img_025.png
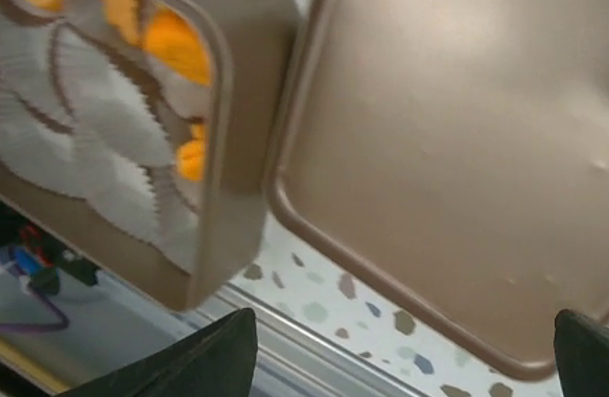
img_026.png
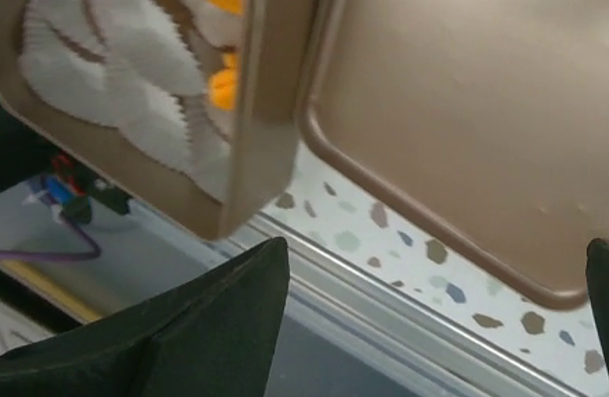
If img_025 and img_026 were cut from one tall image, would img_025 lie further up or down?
Up
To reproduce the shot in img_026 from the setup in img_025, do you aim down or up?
Down
